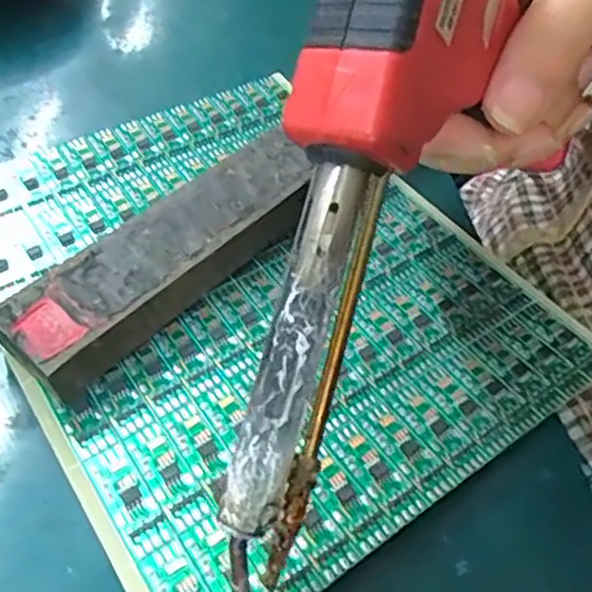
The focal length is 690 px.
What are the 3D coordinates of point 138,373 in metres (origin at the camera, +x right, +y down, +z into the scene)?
(-0.049, 0.024, 0.219)

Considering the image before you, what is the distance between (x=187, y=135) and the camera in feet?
0.952

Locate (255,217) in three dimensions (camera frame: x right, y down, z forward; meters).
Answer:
(-0.014, -0.027, 0.239)

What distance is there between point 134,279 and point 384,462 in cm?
9.1

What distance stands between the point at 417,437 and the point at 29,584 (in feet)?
0.362

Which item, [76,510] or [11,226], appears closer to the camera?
[76,510]

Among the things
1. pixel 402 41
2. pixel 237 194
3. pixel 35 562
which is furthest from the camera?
pixel 237 194

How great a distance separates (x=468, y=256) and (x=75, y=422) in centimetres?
15.0

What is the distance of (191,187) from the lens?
0.802ft

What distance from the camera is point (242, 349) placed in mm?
228

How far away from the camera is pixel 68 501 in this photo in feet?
0.636

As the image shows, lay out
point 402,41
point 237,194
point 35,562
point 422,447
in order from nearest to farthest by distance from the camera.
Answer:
point 402,41 → point 35,562 → point 422,447 → point 237,194

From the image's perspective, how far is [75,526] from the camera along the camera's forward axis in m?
0.190

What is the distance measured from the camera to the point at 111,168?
273 mm

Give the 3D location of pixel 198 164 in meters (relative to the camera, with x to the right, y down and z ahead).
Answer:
(-0.040, -0.055, 0.282)

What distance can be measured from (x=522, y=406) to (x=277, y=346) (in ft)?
0.326

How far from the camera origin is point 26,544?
0.185 metres

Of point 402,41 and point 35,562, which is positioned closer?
point 402,41

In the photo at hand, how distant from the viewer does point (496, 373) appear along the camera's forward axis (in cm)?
22.8

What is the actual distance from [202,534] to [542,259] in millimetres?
170

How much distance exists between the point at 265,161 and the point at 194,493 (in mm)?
121

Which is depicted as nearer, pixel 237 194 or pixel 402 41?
pixel 402 41

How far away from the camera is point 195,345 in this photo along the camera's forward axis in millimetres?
227
